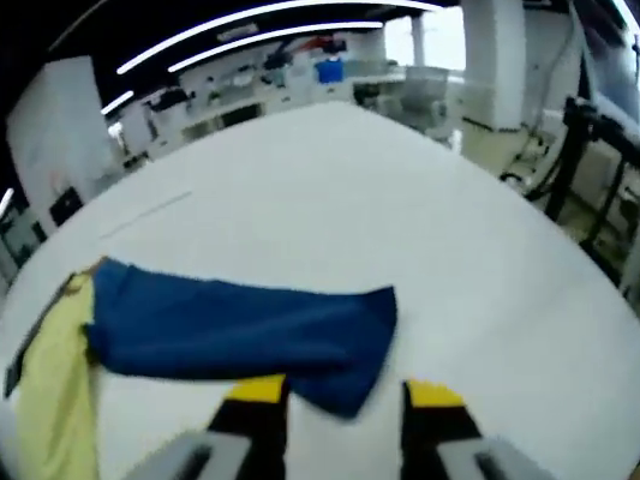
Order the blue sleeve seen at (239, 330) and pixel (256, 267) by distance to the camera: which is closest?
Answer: The blue sleeve seen at (239, 330) is nearer the lens.
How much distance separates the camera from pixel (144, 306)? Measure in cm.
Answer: It's 20.6 cm away.
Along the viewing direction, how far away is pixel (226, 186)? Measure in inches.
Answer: That's 14.8 in.
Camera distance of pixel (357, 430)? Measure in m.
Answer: 0.100 m from the camera.
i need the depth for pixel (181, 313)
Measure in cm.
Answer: It's about 18.6 cm away.
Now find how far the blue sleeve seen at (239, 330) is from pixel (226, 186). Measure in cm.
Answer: That's roughly 27.7 cm.
